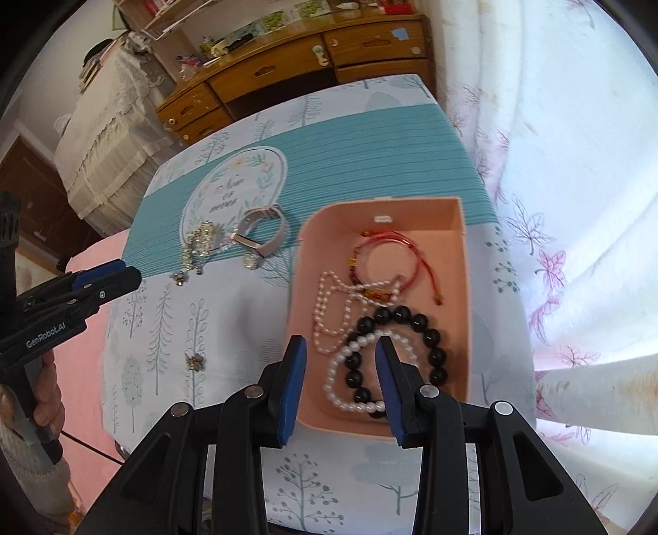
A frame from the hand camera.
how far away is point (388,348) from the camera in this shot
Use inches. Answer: 4.1 in
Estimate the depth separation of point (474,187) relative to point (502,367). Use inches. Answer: 2.5 in
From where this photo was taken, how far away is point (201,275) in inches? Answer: 11.7 in
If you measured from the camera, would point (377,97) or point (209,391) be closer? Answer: point (209,391)
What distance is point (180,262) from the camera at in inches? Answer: 12.7 in
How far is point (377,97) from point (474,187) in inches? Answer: 9.8 in
